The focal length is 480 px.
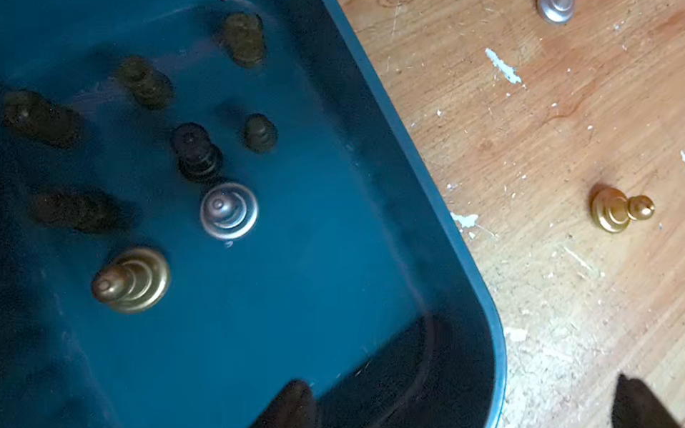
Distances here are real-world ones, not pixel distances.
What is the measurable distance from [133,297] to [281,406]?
15.6 cm

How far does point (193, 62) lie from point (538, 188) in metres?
0.19

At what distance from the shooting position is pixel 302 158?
253mm

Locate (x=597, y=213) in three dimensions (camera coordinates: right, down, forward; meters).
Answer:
(0.151, 0.001, 0.263)

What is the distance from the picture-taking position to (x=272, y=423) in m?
0.09

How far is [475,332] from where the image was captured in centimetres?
20.7

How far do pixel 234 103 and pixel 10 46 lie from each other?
0.09m

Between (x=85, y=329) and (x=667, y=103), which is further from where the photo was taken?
(x=667, y=103)

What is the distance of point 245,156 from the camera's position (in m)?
0.25

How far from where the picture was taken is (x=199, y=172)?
0.791 feet

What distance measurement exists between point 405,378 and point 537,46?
0.19m

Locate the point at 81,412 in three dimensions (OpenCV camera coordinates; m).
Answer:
(-0.099, 0.071, 0.238)

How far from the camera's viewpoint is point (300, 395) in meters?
0.10

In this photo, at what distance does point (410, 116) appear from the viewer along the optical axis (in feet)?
0.85

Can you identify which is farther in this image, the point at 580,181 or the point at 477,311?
the point at 580,181

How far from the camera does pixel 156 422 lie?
245 mm

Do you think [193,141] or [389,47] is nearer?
[193,141]

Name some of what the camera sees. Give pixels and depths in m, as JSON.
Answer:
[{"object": "small gold pawn", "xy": [618, 207], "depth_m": 0.255}]
